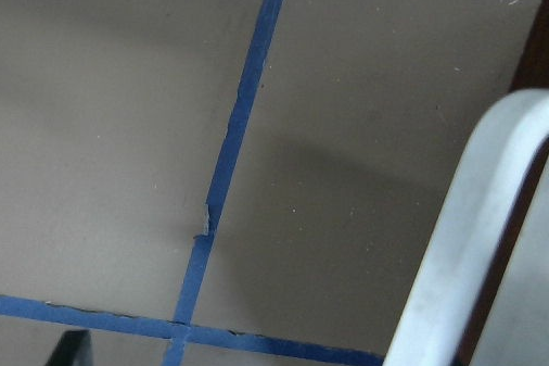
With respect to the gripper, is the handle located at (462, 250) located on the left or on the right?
Right
